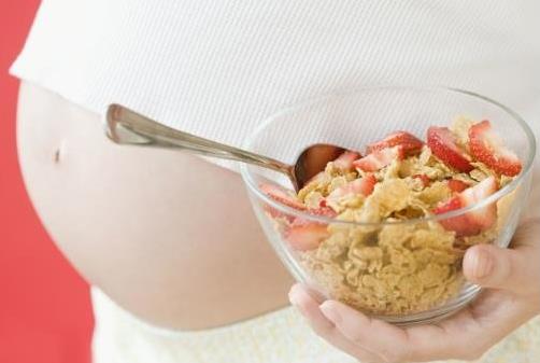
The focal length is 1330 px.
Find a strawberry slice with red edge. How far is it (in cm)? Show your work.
Pixel: (471, 217)
Endpoints: (445, 228), (497, 187)
Size in the image = sqrt((497 - 445)**2 + (228 - 187)**2) = 66 px
True size ~ 3.2 cm
Distance from the camera = focal length * true size / size in the image = 1330 * 3.2 / 66 = 64.5 cm
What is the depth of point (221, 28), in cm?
77.6
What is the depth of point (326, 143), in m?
0.752
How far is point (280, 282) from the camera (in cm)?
80.3
